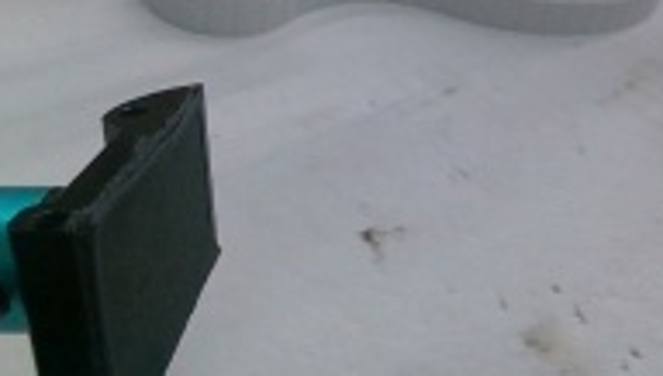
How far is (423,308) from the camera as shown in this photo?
0.192 m

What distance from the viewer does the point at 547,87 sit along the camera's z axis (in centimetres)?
26.9

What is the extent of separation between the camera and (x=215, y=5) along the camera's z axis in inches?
10.15

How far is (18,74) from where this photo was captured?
0.772 feet

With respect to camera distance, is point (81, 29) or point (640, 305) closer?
point (640, 305)

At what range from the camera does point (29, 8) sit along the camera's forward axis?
0.260 meters

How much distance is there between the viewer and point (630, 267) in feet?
0.689

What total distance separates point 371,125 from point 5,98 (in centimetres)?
10.9

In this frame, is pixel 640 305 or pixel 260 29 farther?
pixel 260 29

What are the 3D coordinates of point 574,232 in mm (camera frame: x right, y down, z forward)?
(72, 13, 218)

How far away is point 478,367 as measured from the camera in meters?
0.181

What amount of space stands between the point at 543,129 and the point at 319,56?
0.082m

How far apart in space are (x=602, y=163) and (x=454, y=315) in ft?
0.286

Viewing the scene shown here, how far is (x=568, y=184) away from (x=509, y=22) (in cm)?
8.7

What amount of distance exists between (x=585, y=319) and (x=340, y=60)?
0.122 meters

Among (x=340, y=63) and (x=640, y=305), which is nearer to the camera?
(x=640, y=305)

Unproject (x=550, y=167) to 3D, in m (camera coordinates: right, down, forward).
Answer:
(0.071, -0.007, 0.237)

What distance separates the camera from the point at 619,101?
0.269m

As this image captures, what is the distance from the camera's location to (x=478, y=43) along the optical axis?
283mm

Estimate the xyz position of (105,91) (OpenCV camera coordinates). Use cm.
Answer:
(-6.9, -3.0, 23.4)

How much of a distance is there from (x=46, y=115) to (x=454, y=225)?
122 millimetres
